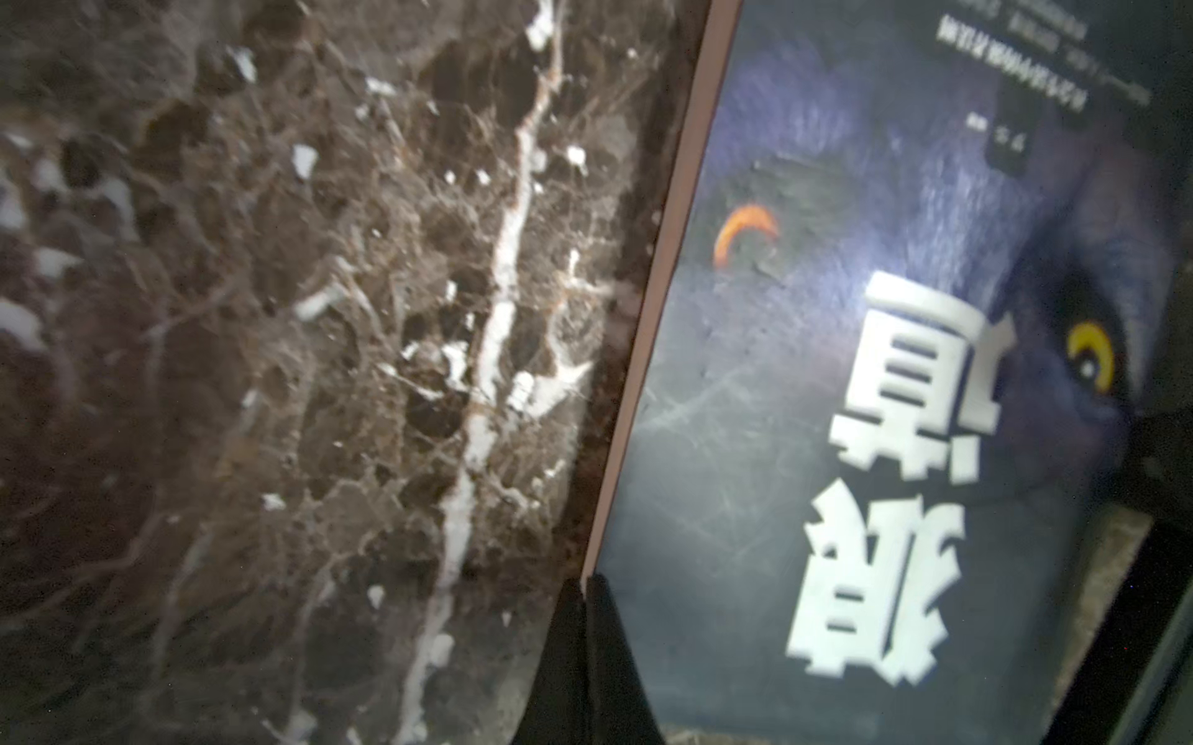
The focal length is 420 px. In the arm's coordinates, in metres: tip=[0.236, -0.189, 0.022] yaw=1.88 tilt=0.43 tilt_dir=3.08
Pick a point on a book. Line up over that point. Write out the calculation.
Book: at (917, 254)
Going straight down, the gripper lands at: (571, 566)
Error right in the image ≈ 0.082 m
Error up in the image ≈ 0.073 m
Image right, in the arm's axes = (cos(yaw), sin(yaw)) = (cos(1.88), sin(1.88)) = (-0.304, 0.953)
Image up, in the arm's axes = (-sin(yaw), cos(yaw)) = (-0.953, -0.304)
Move = error right × image right + error up × image up = 0.082 × (-0.304, 0.953) + 0.073 × (-0.953, -0.304) = (-0.094, 0.056) m
New position = tip + move = (0.236, -0.189) + (-0.094, 0.056) = (0.142, -0.133) m
Length of the move = √((-0.094)² + 0.056²) = 0.109 m
Already lined up (within 0.02 m)? 0.109 ≥ 0.02, so no
